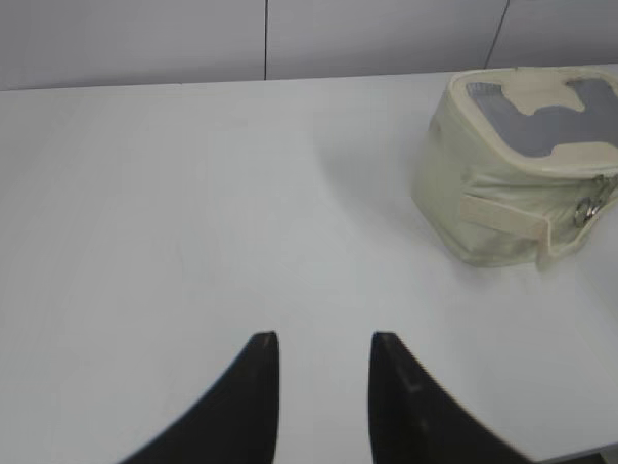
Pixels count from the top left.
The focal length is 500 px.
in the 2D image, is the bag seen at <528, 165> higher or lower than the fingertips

higher

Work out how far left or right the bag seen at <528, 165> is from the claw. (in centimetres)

right by 16.0 cm

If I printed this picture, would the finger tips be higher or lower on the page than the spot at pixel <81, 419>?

higher

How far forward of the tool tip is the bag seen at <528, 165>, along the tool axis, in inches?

roughly 11.2 in

